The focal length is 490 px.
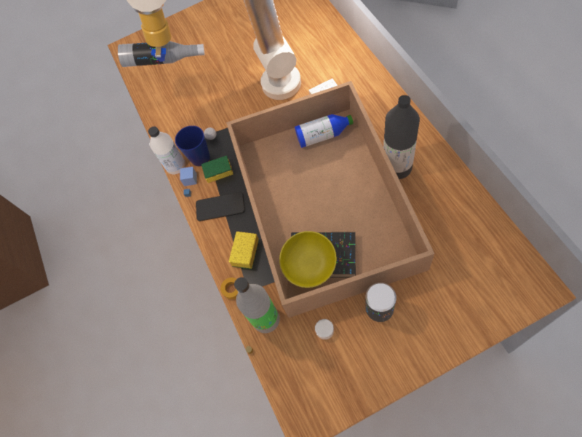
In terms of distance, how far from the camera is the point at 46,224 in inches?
94.72

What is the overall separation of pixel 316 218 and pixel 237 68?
66.8cm

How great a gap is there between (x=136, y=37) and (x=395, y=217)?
48.02 inches

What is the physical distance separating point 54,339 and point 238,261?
1.232m

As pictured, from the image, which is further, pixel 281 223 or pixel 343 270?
pixel 281 223

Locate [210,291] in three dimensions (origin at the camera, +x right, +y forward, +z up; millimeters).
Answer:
(-348, 2138, -316)

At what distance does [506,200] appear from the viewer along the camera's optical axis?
1.340 meters

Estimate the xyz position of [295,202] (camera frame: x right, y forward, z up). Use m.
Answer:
(0.014, 1.476, 0.047)

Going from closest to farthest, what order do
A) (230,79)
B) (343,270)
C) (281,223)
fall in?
(343,270)
(281,223)
(230,79)

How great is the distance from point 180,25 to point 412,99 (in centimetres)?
93.3

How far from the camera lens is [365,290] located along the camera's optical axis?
1.325 m

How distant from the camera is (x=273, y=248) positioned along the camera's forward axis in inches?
55.91

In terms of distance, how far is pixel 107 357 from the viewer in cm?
207.1

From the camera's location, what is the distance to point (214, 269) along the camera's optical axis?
1.421m

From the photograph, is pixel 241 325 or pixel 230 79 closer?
pixel 241 325

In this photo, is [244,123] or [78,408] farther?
[78,408]

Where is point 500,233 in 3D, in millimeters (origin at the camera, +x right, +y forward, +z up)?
(573, 1353, -41)

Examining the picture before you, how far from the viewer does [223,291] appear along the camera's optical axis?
136.7 cm

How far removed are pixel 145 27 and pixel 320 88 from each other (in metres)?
0.592

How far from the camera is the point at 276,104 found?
165.3 cm

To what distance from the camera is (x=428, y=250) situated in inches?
48.53

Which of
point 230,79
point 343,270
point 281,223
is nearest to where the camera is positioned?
point 343,270

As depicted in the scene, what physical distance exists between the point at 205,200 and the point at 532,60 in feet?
6.138
